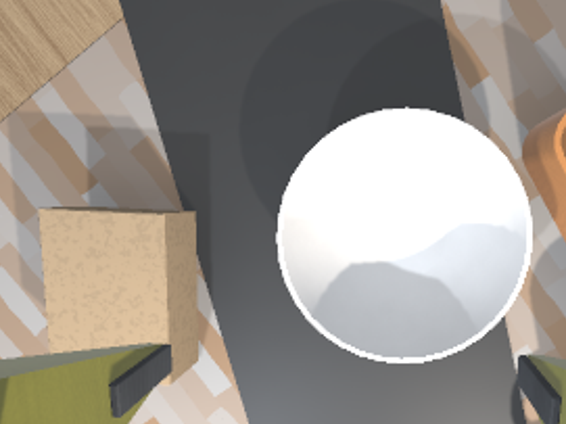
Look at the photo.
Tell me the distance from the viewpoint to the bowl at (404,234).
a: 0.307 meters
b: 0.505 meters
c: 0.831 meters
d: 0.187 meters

a: 0.307 meters

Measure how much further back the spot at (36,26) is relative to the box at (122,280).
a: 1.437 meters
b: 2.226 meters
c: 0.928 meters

c: 0.928 meters

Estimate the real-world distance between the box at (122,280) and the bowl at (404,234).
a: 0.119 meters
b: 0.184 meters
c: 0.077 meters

b: 0.184 meters

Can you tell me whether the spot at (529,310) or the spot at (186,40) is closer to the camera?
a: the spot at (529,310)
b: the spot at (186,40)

a: the spot at (529,310)

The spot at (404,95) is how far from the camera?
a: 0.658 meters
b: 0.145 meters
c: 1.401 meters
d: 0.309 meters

d: 0.309 meters

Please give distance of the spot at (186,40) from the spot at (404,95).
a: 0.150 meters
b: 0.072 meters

a: 0.150 meters

